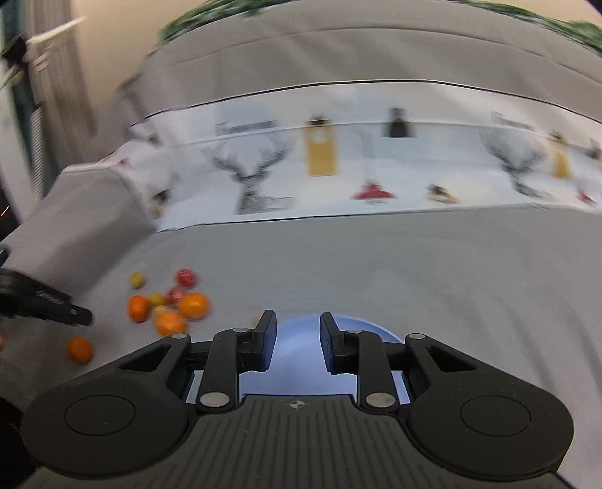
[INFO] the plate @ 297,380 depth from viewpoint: 268 mm
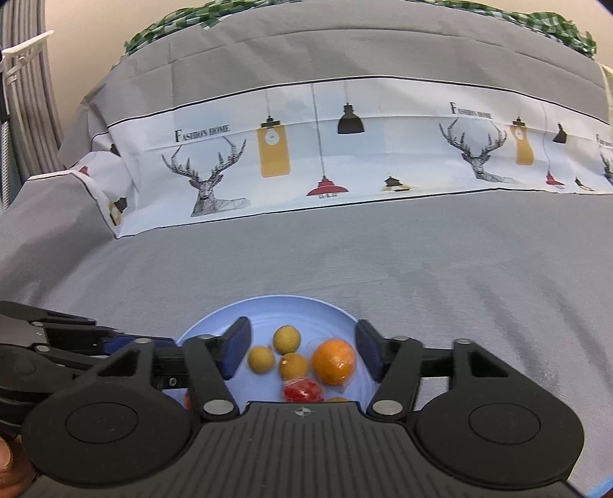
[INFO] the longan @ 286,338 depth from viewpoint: 257 mm
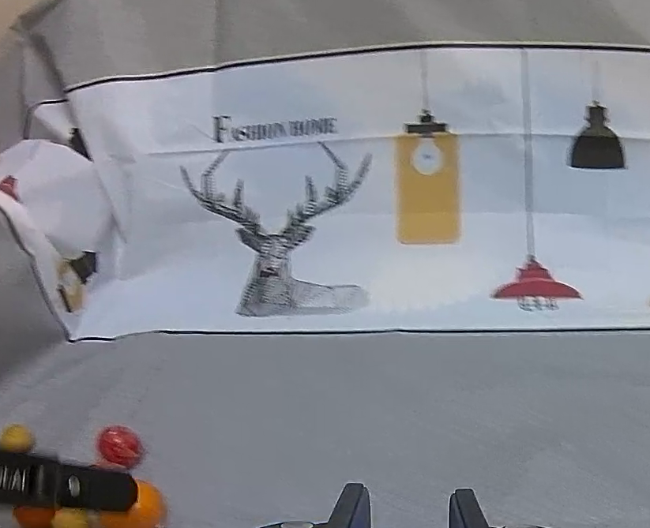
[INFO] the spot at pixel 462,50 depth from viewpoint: 543 mm
